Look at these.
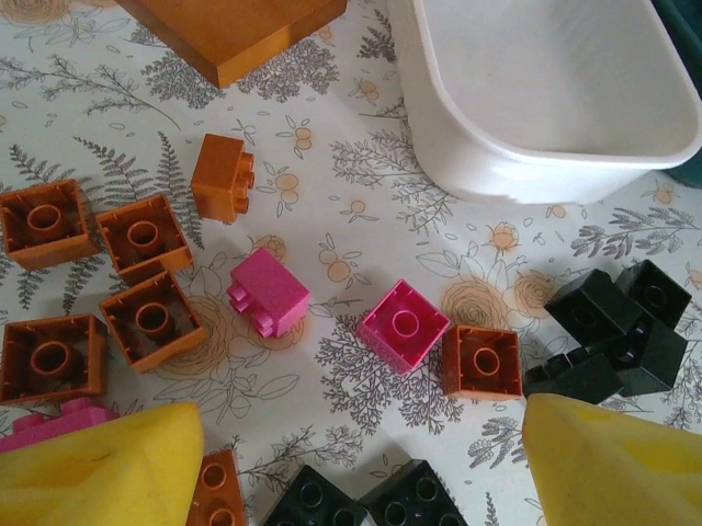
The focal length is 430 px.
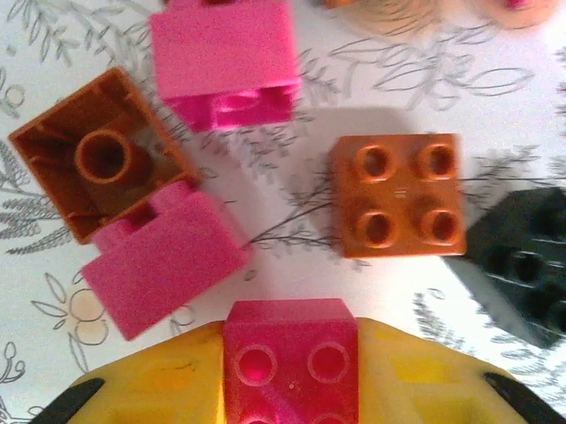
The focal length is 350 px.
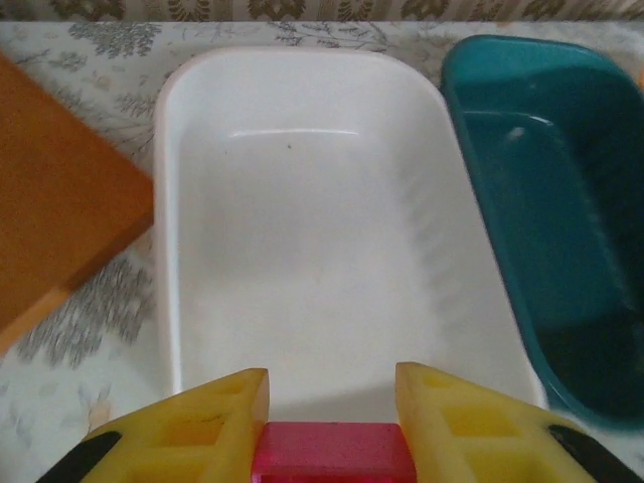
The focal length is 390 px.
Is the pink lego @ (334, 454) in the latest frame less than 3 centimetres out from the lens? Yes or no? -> no
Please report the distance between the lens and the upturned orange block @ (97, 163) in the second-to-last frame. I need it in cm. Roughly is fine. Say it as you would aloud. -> nine centimetres
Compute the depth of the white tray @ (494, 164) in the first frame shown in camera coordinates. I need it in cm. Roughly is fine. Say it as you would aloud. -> twenty-one centimetres
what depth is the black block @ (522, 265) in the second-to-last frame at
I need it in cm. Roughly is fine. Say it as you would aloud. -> nine centimetres
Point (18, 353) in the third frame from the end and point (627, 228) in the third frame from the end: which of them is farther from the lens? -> point (627, 228) in the third frame from the end
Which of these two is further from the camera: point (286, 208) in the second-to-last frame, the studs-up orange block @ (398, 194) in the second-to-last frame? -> point (286, 208) in the second-to-last frame
